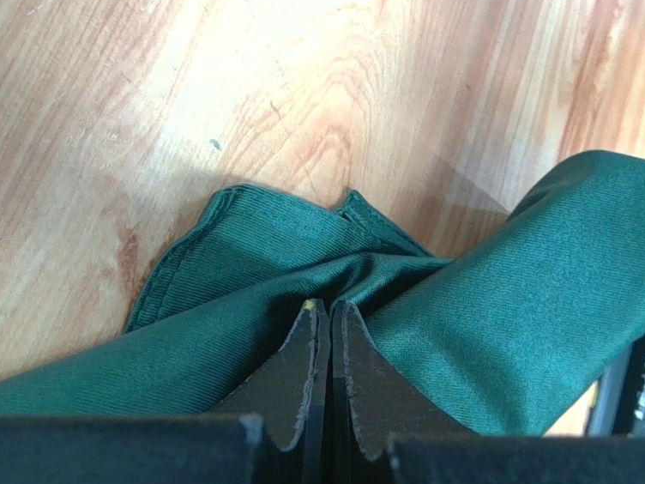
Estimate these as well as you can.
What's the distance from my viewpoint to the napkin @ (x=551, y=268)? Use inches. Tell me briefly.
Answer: Estimated at 5.9 inches.
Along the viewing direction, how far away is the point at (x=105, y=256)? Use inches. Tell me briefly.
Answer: Approximately 5.0 inches.
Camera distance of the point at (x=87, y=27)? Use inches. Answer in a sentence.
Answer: Its depth is about 4.9 inches.
